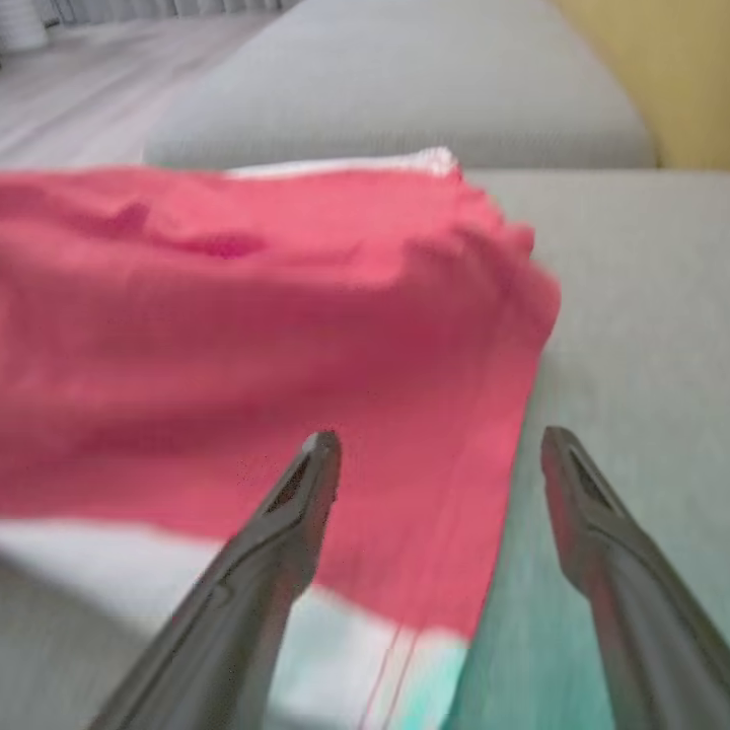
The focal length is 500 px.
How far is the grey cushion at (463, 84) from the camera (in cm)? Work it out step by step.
True size ≈ 48.6 cm
Opposite edges: (197, 84), (615, 84)
Apparent size = 615 − 197 = 418 px
Depth = focal length × true size / apparent size = 500 × 48.6 / 418 = 58.1 cm
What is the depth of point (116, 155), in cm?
136.4
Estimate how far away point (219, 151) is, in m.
0.500
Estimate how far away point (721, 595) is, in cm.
13.0
